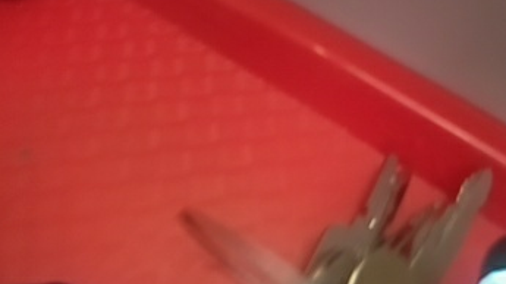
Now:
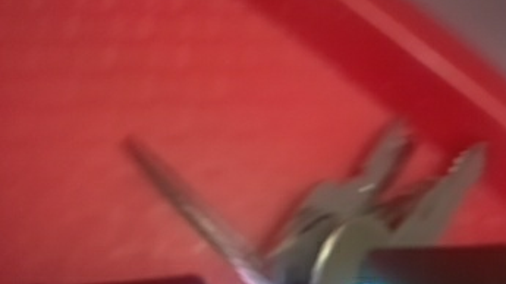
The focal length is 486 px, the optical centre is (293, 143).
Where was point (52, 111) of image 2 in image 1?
[109, 187]
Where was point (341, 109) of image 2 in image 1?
[354, 165]
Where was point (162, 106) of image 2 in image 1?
[199, 175]
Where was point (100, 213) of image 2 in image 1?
[151, 269]
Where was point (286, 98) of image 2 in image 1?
[305, 160]
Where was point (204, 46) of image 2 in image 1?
[232, 122]
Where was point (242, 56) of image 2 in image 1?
[265, 127]
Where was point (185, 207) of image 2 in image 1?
[222, 260]
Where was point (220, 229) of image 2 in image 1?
[253, 277]
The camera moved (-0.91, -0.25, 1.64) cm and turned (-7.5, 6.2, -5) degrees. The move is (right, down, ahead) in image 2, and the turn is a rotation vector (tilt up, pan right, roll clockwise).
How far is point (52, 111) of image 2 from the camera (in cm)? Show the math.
In image 1: (109, 187)
Lens distortion: small
With the camera's turn undone = (109, 187) rotated by (7.5, -6.2, 5) degrees = (46, 105)
Disparity in x = 46 - 52 = -6 px, too small to triangulate
Depth by eye ≈ 10.3 cm
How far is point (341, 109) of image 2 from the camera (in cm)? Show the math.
In image 1: (354, 165)
Lens distortion: small
With the camera's turn undone = (354, 165) rotated by (7.5, -6.2, 5) degrees = (302, 104)
Disparity in x = 302 - 341 = -39 px
Pixels from centre = 302 - 293 = 9 px
Depth = (focal length · move right - pixels from centre · move ahead) / disparity = (486 · (-0.91) - 9 · 1.64) / (-39) = (-442.26 - 14.76) / (-39) = -457.02 / (-39) = 11.7 cm
